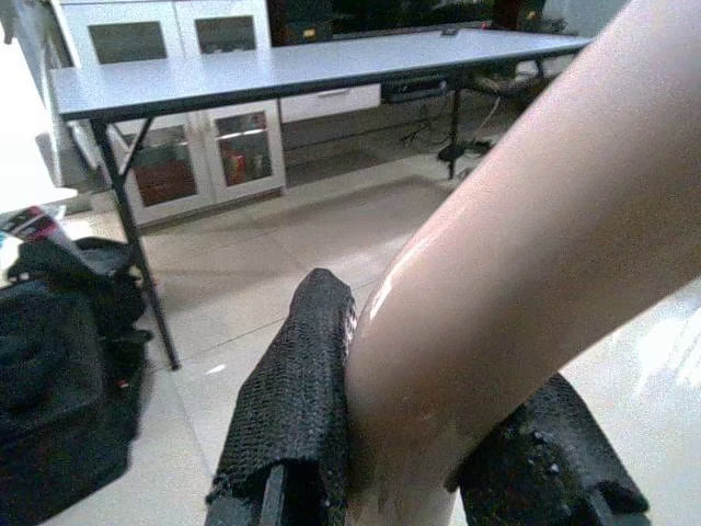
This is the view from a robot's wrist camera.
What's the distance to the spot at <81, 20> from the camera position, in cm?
135.9 centimeters
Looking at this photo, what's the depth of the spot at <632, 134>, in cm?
6.0 centimeters
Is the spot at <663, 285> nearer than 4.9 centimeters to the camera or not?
nope
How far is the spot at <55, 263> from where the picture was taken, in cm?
108.2 centimeters
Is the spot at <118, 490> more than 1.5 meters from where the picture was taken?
nope
